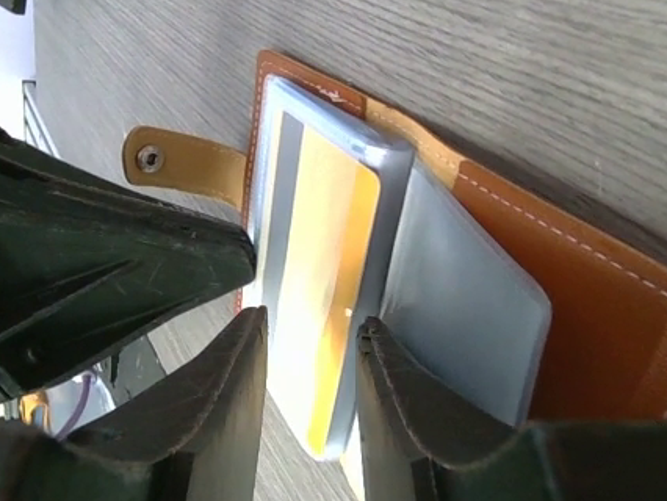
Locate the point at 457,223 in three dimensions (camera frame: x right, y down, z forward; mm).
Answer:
(24, -5, 120)

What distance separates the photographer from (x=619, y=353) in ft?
0.324

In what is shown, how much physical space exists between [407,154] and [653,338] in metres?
0.063

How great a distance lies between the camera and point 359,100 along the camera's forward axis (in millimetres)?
156

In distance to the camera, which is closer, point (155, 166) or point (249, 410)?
point (249, 410)

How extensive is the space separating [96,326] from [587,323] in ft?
0.475

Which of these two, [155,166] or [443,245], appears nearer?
[443,245]

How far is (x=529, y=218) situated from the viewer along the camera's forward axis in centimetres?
11.0

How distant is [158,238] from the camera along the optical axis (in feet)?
0.579

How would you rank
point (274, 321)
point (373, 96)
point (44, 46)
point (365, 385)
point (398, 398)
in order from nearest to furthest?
point (398, 398) → point (365, 385) → point (373, 96) → point (274, 321) → point (44, 46)

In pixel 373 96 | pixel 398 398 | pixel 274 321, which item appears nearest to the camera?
pixel 398 398

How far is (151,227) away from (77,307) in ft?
0.111

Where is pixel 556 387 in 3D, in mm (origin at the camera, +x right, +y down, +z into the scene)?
(40, 24, 109)

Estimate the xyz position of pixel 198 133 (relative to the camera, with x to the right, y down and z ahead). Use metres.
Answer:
(-0.057, -0.049, 0.257)

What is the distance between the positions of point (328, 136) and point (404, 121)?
0.064ft

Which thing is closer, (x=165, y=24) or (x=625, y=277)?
(x=625, y=277)

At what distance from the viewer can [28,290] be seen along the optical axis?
0.175 meters

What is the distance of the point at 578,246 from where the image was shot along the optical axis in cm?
10.2

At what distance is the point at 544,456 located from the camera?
3.4cm

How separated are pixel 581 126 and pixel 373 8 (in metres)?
0.067

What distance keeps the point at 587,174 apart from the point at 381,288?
56 mm

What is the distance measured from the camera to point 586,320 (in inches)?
4.04

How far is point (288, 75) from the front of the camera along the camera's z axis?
0.183 metres
